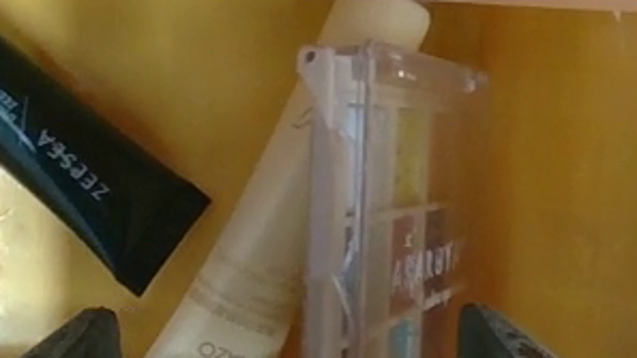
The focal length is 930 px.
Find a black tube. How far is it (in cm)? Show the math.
Pixel: (127, 206)
Edge pixels: (15, 178), (78, 99)
Span in the image = √((78 − 15)² + (178 − 99)²) = 101 px
True span ≈ 1.9 cm
Depth = focal length × true span ÷ span in the image = 930 × 1.9 ÷ 101 = 17.5 cm
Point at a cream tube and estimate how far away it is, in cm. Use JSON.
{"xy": [224, 335], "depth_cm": 18.5}
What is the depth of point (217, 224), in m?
0.193
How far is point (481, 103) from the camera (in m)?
0.183
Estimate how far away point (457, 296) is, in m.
0.189
